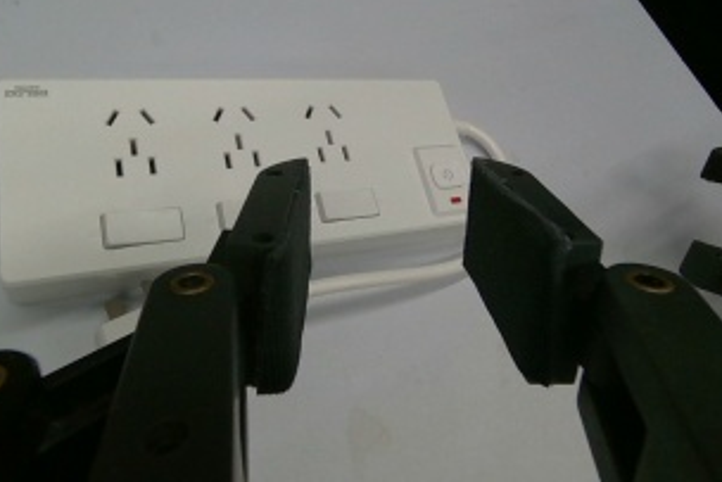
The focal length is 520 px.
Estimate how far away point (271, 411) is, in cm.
21.1
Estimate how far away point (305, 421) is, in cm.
21.5
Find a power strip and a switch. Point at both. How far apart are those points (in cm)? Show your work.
Power strip: pixel (131, 155), depth ≈ 20.7 cm
Switch: pixel (153, 226), depth ≈ 19.8 cm
Gap in the image plane ≈ 3.1 cm
Depth gap = 20.7 - 19.8 = 0.9 cm
Straight-line distance = sqrt(gap in the image plane^2 + depth gap^2) = sqrt(3.1^2 + 0.9^2) = 3.2 cm
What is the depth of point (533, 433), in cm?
25.2
